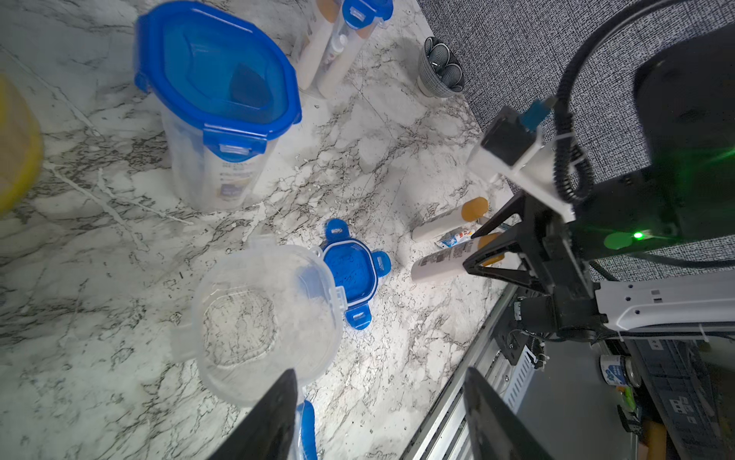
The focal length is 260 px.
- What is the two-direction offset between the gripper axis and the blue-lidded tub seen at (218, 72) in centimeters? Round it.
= left by 9 and up by 10
